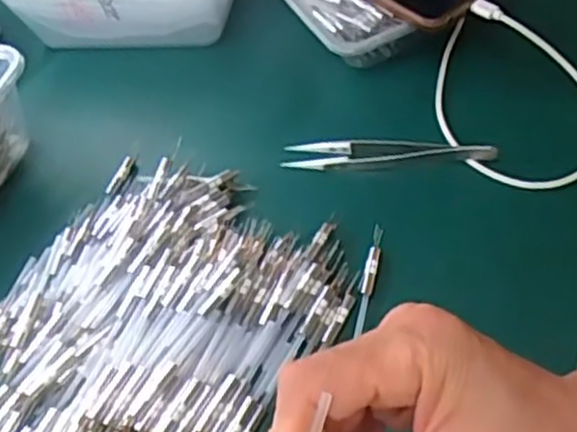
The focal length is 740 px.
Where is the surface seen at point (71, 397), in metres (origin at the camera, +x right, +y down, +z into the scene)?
(-0.101, 0.085, 0.375)

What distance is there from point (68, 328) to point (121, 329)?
2.9 centimetres

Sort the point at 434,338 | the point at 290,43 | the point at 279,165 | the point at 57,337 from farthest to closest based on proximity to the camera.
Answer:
the point at 290,43, the point at 279,165, the point at 57,337, the point at 434,338

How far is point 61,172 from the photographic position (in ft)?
1.73

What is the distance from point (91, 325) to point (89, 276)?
2.8 centimetres

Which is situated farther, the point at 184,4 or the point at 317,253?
the point at 184,4

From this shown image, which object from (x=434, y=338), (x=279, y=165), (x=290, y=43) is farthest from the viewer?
(x=290, y=43)

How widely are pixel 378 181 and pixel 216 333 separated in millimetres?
132

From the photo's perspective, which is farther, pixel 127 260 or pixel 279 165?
pixel 279 165

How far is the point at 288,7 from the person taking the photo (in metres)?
0.51

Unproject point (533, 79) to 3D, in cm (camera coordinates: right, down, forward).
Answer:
(15.2, -8.5, 44.5)

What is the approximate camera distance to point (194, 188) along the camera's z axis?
1.438 ft

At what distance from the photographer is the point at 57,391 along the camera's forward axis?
15.00 inches

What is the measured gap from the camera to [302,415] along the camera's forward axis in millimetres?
227

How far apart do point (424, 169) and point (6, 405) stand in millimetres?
247

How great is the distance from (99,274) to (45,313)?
0.03m

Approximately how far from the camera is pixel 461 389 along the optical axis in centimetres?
22.7

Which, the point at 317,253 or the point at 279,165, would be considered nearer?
the point at 317,253

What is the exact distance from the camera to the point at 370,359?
228 millimetres

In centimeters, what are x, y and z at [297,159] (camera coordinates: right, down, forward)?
(0.6, -3.4, 45.4)

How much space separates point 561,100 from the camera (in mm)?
438

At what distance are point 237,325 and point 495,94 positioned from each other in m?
0.21

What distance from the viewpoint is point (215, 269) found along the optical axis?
15.19 inches
